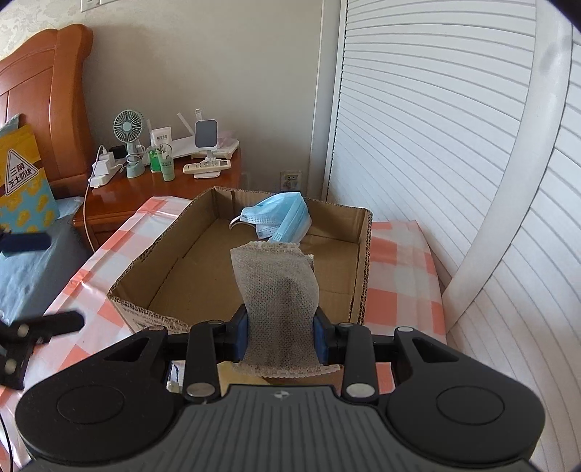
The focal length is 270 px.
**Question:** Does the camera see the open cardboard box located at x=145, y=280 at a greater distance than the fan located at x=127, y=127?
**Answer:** Nope.

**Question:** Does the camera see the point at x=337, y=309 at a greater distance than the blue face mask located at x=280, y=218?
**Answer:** Nope.

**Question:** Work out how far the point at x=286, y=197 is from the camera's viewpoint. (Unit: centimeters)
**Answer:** 38.1cm.

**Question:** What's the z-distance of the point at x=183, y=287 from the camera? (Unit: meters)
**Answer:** 0.334m.

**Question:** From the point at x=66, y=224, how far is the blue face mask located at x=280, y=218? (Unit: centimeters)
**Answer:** 65.1cm.

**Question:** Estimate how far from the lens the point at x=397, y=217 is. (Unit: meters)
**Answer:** 0.557m.

